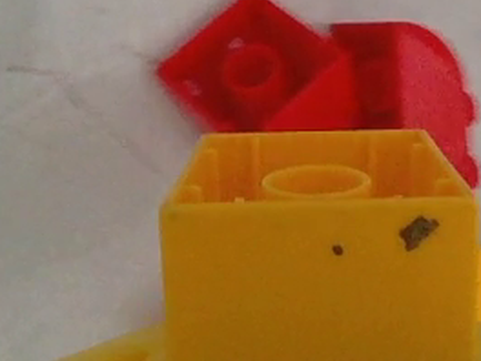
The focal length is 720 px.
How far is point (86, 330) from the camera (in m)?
0.165
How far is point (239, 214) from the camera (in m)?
0.069
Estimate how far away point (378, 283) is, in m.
0.071
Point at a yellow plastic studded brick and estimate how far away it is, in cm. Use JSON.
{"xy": [314, 279], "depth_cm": 7.0}
